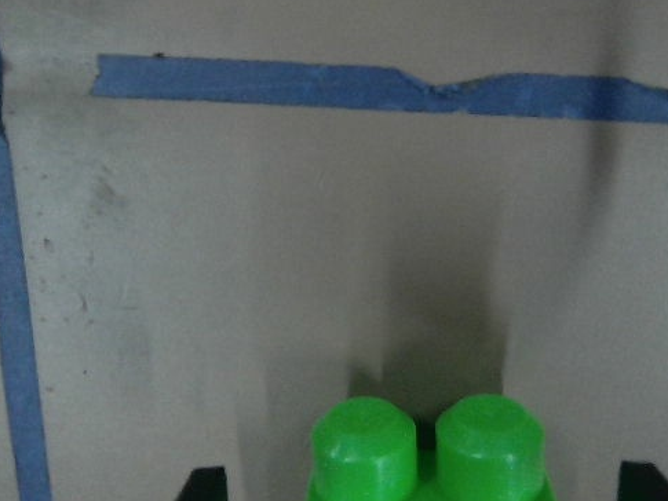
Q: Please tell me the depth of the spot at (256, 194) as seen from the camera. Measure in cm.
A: 16.4 cm.
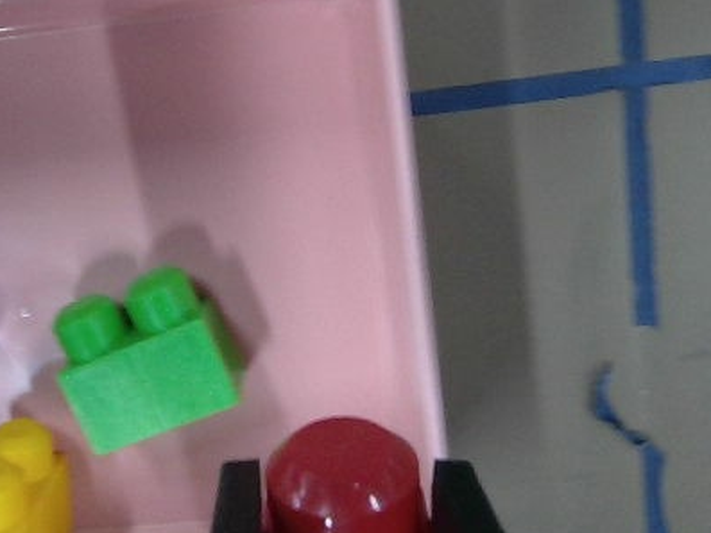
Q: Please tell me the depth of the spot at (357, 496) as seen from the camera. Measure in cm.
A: 13.8 cm.
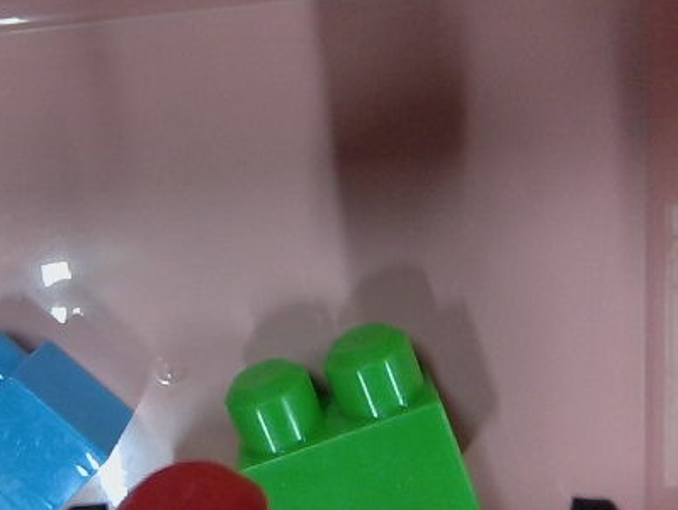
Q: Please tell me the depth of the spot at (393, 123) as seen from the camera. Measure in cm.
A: 25.3 cm.
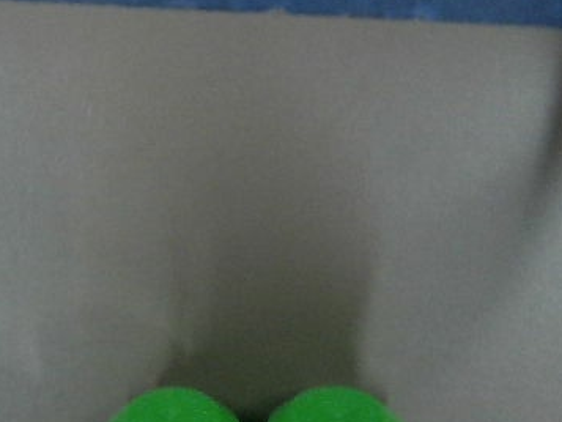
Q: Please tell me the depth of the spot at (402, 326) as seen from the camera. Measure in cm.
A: 15.4 cm.
